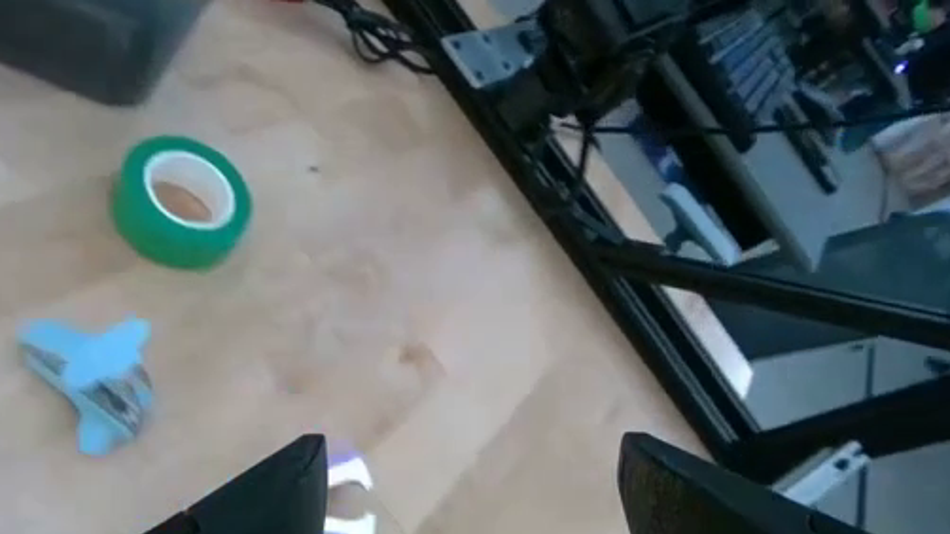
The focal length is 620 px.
If the blue stapler were removed, would the number of items to the left of the gripper, from the camera's view, go down? Return JSON.
Answer: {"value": "yes"}
If I push the blue stapler from its left side, will it move away from the centre or toward the centre of the photo? Return JSON.
Answer: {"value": "toward the centre"}
If the image were mistakenly rotated 180 degrees, which side of centre would the green roll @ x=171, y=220 land on, right or left? Return JSON.
Answer: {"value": "right"}
With image rows numbered from the top starting at zero, is the row number of the green roll larger than that of the blue stapler? Return JSON.
Answer: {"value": "no"}
Would lifting the green roll straight up in the picture leave it on the right side of the image? Return JSON.
Answer: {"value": "no"}
